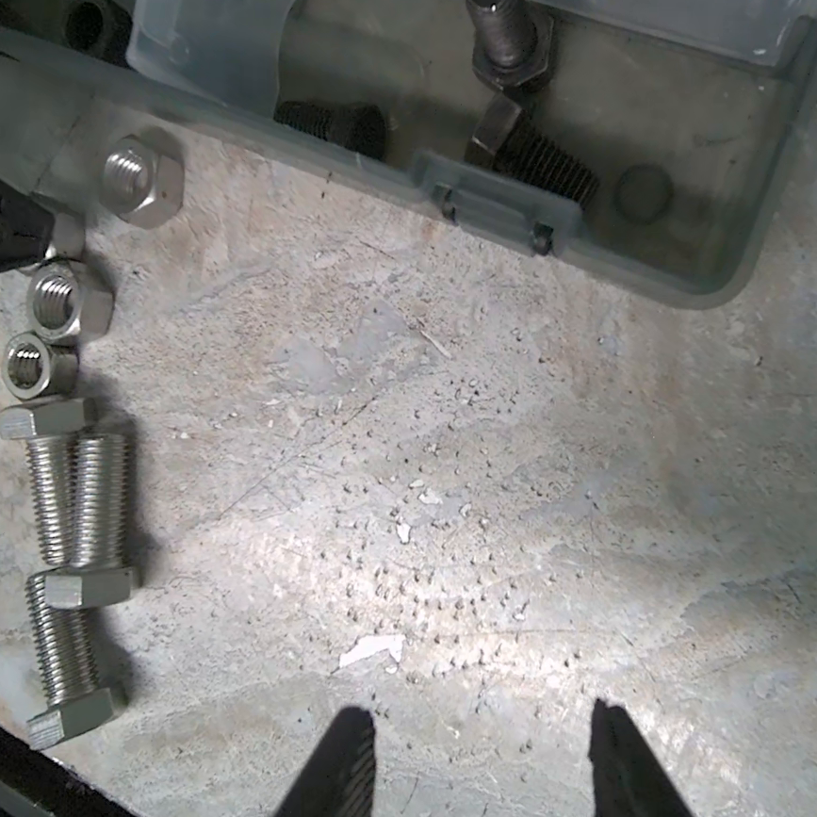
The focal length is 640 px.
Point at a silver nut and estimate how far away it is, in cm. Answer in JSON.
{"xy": [71, 299], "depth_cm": 21.7}
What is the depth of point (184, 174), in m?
0.212
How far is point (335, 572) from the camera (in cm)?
19.7
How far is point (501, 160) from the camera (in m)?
0.165
